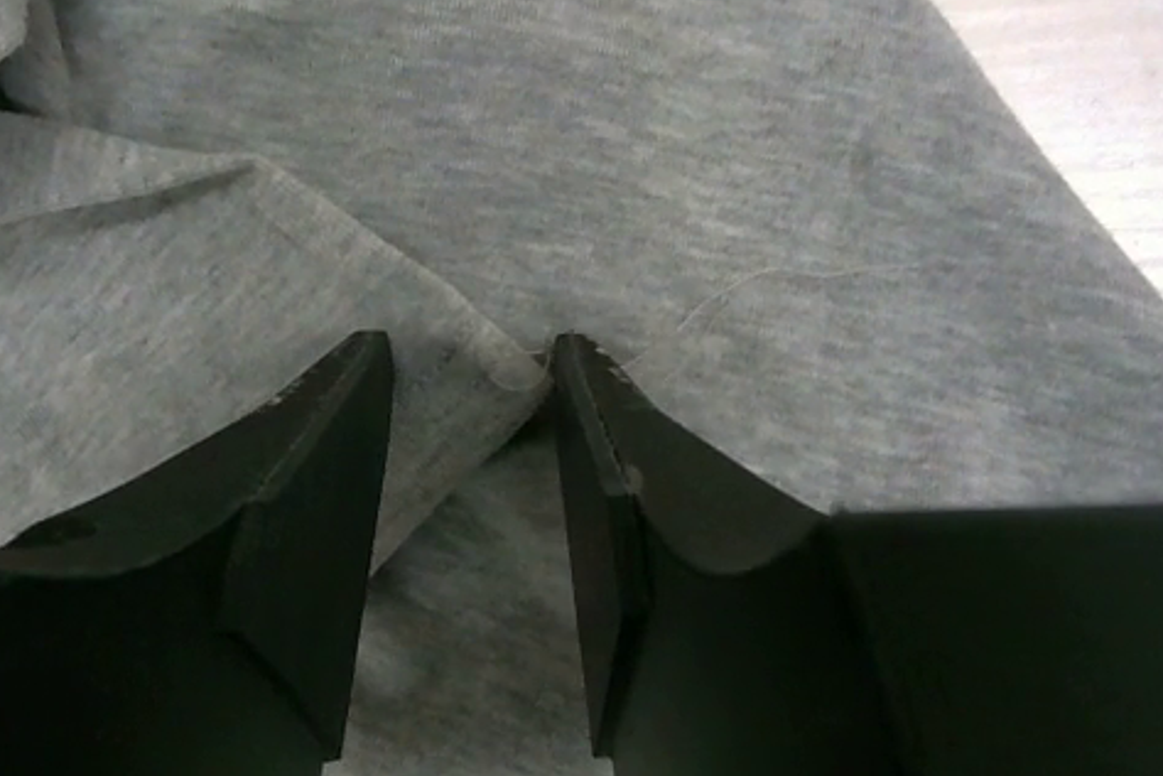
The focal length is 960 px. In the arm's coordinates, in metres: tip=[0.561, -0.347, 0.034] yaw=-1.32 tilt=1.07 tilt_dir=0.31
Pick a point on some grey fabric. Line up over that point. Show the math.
Grey fabric: at (398, 1)
Where the gripper would land: (466, 355)
Gap right in the image ≈ -0.010 m
Gap up in the image ≈ 0.056 m
Image right, in the arm's axes = (cos(yaw), sin(yaw)) = (cos(-1.32), sin(-1.32)) = (0.248, -0.969)
Image up, in the arm's axes = (-sin(yaw), cos(yaw)) = (0.969, 0.248)
Move = gap right · image right + gap up · image up = -0.010 · (0.248, -0.969) + 0.056 · (0.969, 0.248) = (0.052, 0.024) m
Goal = tip + move = (0.561, -0.347) + (0.052, 0.024) = (0.613, -0.323) m
Length of the move = √(0.052² + 0.024²) = 0.057 m
Lined up before the move (within 0.02 m)? 0.057 ≥ 0.02, so no
